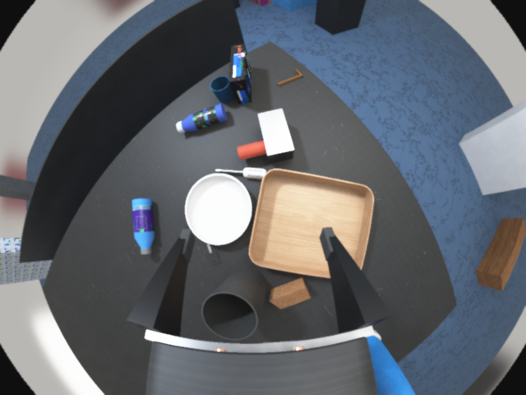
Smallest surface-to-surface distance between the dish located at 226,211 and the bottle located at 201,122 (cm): 13
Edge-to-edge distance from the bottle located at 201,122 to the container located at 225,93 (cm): 2
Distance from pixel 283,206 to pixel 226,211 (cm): 12
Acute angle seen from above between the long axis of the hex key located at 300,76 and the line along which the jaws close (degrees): 26
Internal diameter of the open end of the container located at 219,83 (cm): 5
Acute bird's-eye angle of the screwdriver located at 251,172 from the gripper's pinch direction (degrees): 8
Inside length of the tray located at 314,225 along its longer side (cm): 22
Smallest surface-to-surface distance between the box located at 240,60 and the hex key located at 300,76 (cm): 7
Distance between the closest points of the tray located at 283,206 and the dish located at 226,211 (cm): 1
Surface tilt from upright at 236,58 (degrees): 90
